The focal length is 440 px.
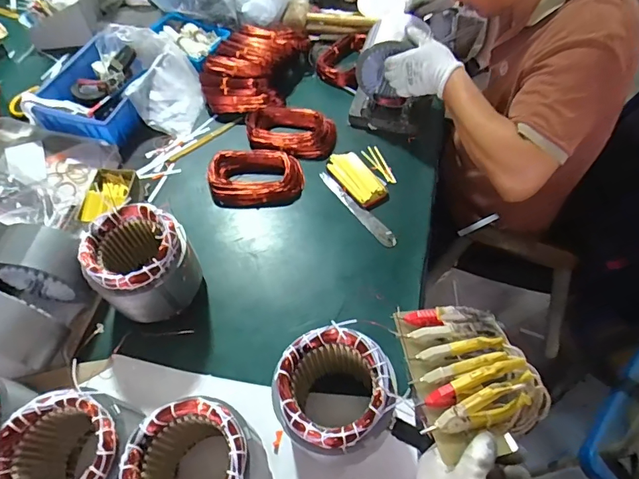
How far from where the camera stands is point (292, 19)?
123.3 centimetres

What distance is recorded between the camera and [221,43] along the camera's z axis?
110.9cm

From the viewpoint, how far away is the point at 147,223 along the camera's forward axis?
70.8 centimetres

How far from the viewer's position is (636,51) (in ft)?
2.375

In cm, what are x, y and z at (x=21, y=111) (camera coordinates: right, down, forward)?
(-70.1, -30.1, 103.9)

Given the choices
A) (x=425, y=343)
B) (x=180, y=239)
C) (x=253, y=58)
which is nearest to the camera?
(x=425, y=343)

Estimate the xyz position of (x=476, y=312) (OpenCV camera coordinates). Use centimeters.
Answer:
(18.0, 8.3, 50.0)

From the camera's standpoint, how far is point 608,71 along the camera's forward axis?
2.358ft

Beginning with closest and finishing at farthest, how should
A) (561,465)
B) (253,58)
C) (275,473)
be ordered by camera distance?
1. (275,473)
2. (561,465)
3. (253,58)

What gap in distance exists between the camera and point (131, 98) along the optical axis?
99.3 centimetres

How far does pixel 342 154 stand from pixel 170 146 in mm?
396

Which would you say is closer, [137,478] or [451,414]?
[451,414]

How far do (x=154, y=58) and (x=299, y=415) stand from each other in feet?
3.068

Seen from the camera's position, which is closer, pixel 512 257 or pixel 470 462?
pixel 470 462

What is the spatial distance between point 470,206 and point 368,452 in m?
0.754

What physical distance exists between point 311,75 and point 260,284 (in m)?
0.631

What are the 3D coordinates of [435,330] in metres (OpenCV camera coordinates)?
(0.131, 0.103, 0.493)

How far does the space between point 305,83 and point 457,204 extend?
1.707ft

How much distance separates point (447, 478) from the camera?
38.5cm

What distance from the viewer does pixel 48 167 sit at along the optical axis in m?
0.968

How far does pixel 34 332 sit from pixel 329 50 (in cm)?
94.8

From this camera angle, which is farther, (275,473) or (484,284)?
(484,284)

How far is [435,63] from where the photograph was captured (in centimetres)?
85.8
